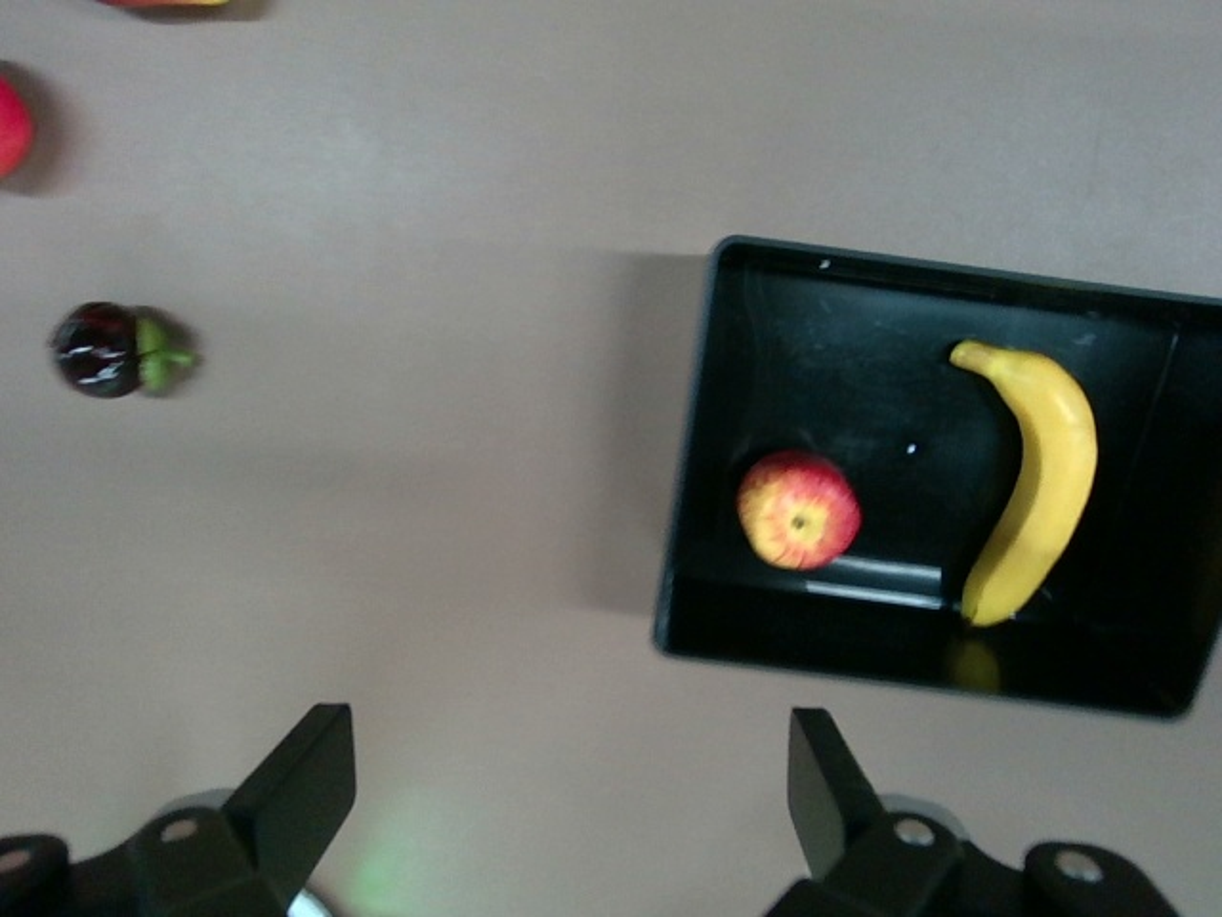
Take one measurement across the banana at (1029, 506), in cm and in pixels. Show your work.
True size ~ 15.4 cm
Opposite edges: (1022, 351), (1033, 592)
Size in the image = sqrt((1033 - 1022)**2 + (592 - 351)**2) = 241 px
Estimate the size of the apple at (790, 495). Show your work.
True size ~ 7.5 cm
Opposite edges: (769, 454), (824, 563)
Size in the image = sqrt((824 - 769)**2 + (563 - 454)**2) = 122 px
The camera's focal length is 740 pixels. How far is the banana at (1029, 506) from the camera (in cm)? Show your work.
Distance = focal length * true size / size in the image = 740 * 15.4 / 241 = 47.3 cm
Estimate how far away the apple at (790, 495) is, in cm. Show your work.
Distance = focal length * true size / size in the image = 740 * 7.5 / 122 = 45.5 cm
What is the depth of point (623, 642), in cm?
55.0
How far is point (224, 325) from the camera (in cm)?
49.9
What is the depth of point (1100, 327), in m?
0.470
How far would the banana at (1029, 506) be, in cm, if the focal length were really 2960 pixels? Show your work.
Distance = focal length * true size / size in the image = 2960 * 15.4 / 241 = 189.1 cm
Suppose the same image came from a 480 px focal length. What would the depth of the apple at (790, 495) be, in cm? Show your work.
Distance = focal length * true size / size in the image = 480 * 7.5 / 122 = 29.5 cm
